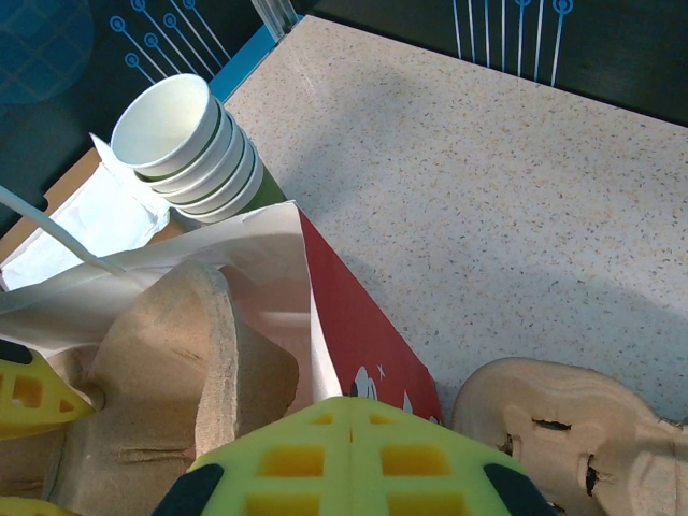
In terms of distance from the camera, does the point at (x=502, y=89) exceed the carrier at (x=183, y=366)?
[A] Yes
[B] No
A
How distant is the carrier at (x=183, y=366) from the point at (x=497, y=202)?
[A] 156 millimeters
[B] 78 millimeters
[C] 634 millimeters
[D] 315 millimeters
D
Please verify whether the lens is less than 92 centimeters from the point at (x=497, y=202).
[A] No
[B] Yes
B
